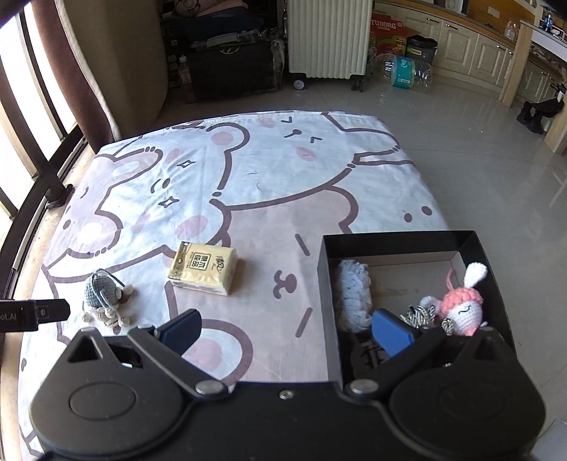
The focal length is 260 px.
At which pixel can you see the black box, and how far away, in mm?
(330, 294), 234 mm

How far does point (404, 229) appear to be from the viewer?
356mm

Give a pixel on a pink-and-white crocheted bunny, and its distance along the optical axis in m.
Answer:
(464,309), 0.233 m

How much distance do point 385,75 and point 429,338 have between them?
1454mm

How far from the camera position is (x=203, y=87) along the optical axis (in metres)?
0.92

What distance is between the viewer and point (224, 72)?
884 millimetres

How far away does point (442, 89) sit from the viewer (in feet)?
3.81

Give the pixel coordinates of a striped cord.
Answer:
(422, 314)

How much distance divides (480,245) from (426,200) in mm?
157

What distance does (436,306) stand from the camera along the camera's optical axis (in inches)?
10.47

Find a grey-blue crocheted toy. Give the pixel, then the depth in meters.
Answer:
(103, 296), 0.252 meters

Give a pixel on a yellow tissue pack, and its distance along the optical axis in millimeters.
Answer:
(203, 268), 294 millimeters

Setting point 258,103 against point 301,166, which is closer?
point 301,166

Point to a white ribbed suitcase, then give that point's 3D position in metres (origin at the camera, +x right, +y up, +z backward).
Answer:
[328, 39], at (0.165, 0.861, -0.844)

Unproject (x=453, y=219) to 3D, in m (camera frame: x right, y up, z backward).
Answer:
(0.433, 0.070, -0.594)

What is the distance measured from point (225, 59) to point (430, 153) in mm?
853

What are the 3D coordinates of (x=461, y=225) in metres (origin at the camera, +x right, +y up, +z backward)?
(0.450, 0.054, -0.583)

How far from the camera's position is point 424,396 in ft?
0.16

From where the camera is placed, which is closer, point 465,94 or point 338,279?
point 338,279

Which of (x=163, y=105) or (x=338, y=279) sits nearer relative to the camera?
(x=338, y=279)

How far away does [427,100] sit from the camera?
3.380 feet

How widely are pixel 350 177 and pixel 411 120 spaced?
0.73 metres

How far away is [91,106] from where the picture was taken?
1.464 ft
